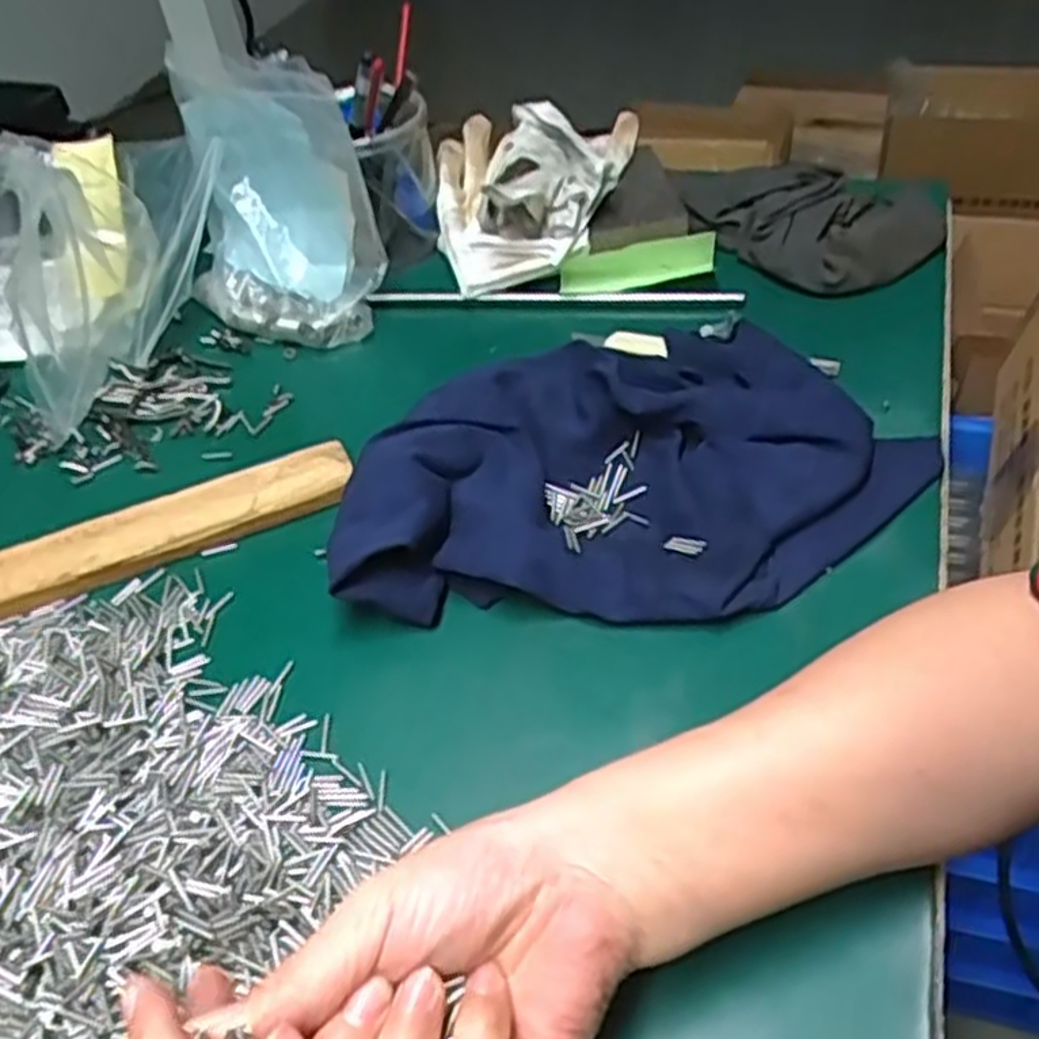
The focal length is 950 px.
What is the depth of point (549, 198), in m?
0.60
